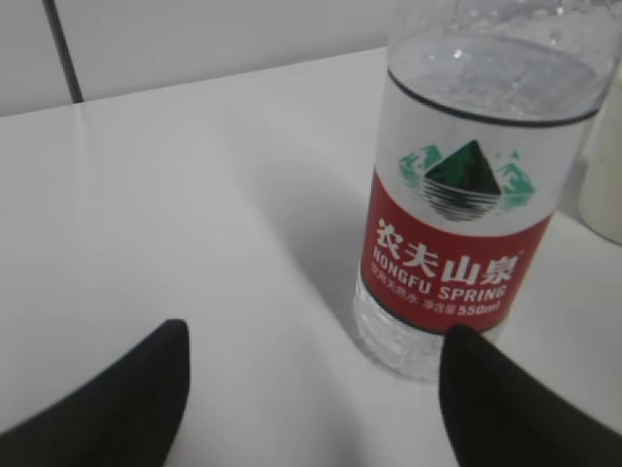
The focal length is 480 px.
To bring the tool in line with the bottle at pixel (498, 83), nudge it right.
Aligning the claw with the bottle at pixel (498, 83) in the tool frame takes 1.7 inches to the right and 2.4 inches up.
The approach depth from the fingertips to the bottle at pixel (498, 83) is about 0.9 inches.
